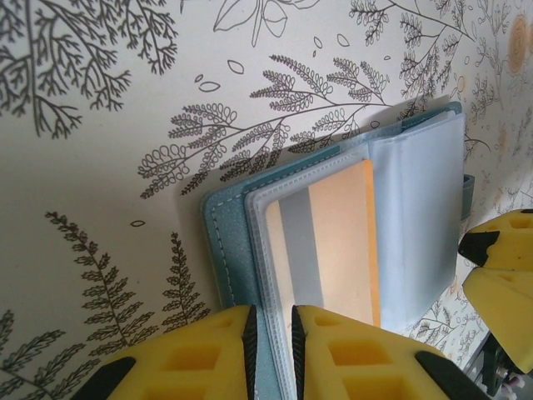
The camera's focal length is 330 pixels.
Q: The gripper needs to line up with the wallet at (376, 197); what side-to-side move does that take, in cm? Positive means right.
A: +4.1
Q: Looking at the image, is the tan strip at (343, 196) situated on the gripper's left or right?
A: right
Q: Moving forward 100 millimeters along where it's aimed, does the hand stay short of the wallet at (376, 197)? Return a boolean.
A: false
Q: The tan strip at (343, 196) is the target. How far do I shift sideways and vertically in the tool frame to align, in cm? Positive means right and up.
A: [+2.3, +2.5]
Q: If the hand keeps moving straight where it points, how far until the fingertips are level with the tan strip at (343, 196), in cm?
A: 3.1
